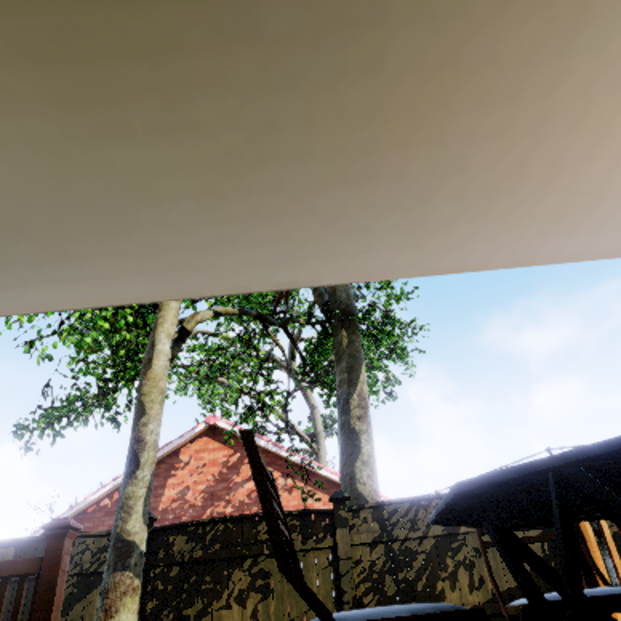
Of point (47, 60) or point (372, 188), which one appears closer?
point (47, 60)

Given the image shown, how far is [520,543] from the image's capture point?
176cm

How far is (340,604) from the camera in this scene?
7.47 metres

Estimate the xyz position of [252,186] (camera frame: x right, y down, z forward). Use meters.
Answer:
(-0.31, -0.68, 2.75)

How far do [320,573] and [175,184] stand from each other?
671cm

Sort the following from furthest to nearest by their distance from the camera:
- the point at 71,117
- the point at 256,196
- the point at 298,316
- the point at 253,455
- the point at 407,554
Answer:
1. the point at 298,316
2. the point at 407,554
3. the point at 256,196
4. the point at 71,117
5. the point at 253,455

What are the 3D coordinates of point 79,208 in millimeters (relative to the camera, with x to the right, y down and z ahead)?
(-1263, -567, 2805)

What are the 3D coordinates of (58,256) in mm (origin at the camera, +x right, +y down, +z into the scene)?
(-1535, -340, 3152)

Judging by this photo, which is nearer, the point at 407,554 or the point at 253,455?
the point at 253,455

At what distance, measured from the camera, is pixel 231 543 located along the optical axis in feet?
26.0

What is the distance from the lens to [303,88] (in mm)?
2245

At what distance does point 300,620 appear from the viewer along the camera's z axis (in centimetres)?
740

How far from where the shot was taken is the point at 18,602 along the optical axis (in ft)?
8.23

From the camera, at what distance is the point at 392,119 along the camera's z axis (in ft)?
7.95

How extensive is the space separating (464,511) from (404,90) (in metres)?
1.77

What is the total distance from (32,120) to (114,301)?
1.55 meters

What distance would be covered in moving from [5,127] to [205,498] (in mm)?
15784

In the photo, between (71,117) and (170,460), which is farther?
(170,460)

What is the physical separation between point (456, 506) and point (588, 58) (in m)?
2.02

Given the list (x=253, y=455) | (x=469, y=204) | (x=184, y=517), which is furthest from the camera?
(x=184, y=517)

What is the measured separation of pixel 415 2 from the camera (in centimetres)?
194

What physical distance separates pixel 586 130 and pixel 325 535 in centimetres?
694

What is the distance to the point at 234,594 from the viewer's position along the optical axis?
761cm
